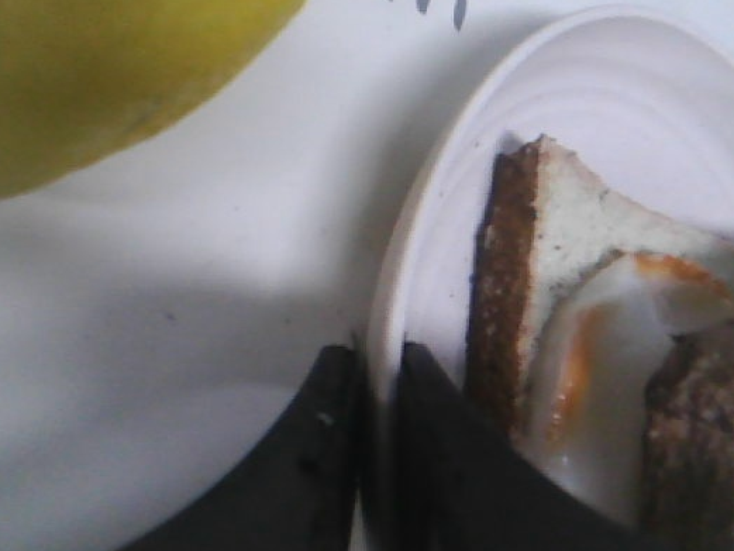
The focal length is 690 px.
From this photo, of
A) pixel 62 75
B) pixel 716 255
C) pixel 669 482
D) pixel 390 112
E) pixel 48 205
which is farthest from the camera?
pixel 716 255

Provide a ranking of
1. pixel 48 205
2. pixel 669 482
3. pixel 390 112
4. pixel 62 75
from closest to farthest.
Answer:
1. pixel 62 75
2. pixel 48 205
3. pixel 669 482
4. pixel 390 112

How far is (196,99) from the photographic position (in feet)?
0.30

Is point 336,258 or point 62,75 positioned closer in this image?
point 62,75

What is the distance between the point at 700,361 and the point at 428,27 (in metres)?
0.10

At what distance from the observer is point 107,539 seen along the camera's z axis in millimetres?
118

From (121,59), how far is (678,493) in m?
0.13

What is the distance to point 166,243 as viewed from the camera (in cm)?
12.7

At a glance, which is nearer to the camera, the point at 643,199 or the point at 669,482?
the point at 669,482

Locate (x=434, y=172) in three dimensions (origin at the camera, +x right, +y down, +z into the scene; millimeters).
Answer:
(13, -19, 128)

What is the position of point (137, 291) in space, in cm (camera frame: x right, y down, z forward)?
(-4.0, 0.3, 12.3)

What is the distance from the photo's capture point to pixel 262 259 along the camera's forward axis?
13.8 cm

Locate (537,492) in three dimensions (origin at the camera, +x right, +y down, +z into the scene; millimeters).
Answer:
(18, 23, 76)

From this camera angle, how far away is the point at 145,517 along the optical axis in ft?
0.40

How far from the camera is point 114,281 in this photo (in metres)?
0.12

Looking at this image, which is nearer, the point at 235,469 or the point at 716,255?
the point at 235,469

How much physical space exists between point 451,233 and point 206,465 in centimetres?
7.1

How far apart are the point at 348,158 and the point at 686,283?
0.09 meters

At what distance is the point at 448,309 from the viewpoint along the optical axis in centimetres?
15.7

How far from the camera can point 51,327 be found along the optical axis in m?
0.11

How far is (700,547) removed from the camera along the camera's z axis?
135 mm

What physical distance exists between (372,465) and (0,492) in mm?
57

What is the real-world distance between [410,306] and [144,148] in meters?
0.06
